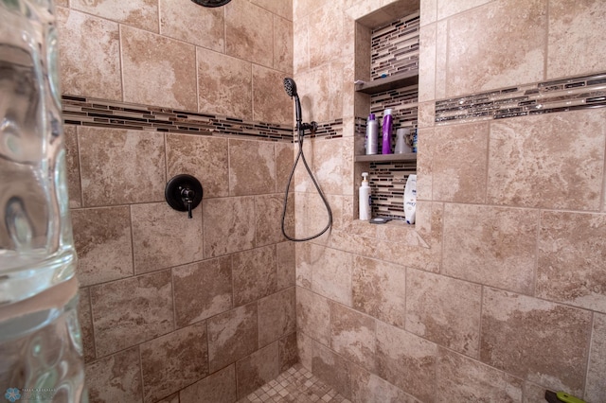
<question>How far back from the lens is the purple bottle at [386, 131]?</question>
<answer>About 1.55 m</answer>
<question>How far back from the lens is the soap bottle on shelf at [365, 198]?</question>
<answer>About 1.60 m</answer>
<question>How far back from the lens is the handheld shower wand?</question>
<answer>About 1.75 m</answer>
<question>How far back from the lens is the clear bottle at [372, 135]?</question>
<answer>About 1.58 m</answer>
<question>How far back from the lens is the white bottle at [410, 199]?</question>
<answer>About 1.49 m</answer>
